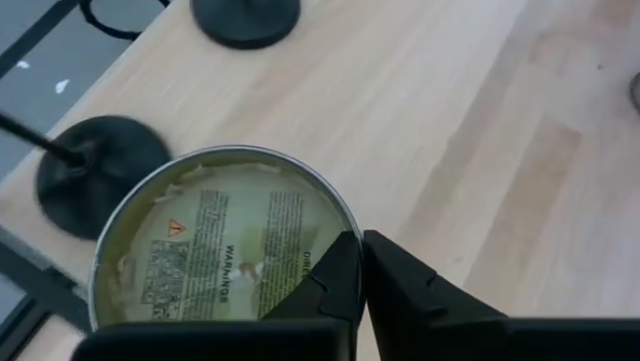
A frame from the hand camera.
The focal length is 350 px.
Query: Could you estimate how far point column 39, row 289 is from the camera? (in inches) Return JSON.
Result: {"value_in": 5.7}
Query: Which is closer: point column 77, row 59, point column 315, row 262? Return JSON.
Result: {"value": "point column 315, row 262"}
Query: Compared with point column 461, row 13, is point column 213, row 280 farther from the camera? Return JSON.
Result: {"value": false}
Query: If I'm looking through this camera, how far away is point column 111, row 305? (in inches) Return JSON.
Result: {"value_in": 4.5}
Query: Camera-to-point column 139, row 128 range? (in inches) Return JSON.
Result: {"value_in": 7.4}
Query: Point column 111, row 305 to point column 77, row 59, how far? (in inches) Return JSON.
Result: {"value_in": 59.9}
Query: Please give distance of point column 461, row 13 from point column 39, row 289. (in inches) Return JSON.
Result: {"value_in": 10.9}
